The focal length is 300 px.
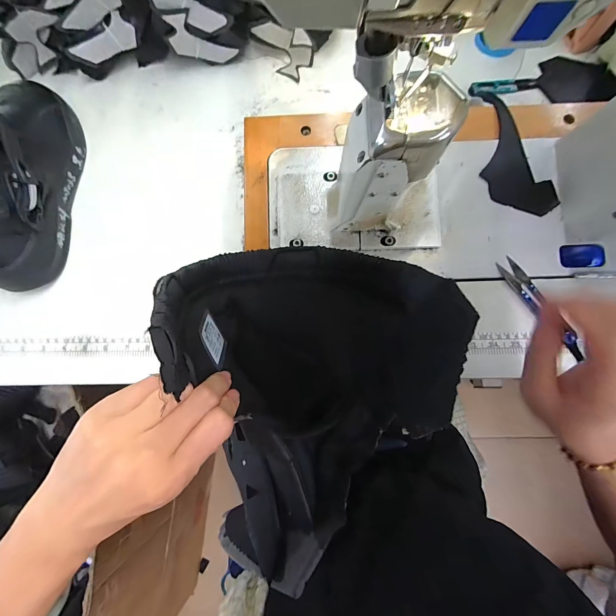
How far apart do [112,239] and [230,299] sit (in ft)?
0.835

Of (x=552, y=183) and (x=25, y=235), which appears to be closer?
(x=25, y=235)

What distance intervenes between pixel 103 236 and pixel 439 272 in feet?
1.487

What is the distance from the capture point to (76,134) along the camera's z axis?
1.403 feet

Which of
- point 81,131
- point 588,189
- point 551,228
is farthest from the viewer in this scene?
point 81,131

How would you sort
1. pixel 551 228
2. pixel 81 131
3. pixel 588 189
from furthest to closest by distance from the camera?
pixel 81 131 → pixel 551 228 → pixel 588 189

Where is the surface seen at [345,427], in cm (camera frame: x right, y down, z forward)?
(3.1, 9.8, 24.6)

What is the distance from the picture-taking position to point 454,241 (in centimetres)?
37.7

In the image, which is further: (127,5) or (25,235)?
(127,5)

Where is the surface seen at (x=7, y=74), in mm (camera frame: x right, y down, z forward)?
(-499, -388, 498)

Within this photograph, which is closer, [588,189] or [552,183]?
[588,189]

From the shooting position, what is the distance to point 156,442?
0.156m

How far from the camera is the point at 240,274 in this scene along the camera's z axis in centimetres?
28.0

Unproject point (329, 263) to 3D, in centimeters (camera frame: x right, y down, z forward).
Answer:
(1.9, -3.9, 26.1)

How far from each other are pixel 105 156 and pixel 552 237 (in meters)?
0.627

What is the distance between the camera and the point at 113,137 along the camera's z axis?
0.448 metres

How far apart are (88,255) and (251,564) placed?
414mm

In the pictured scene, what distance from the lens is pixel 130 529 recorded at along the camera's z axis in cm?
52.8

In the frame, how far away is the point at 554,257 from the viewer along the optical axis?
1.272ft

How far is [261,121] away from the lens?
1.306 ft

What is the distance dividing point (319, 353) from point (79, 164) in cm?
43.7

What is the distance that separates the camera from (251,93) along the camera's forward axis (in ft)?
1.477

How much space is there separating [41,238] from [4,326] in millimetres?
132
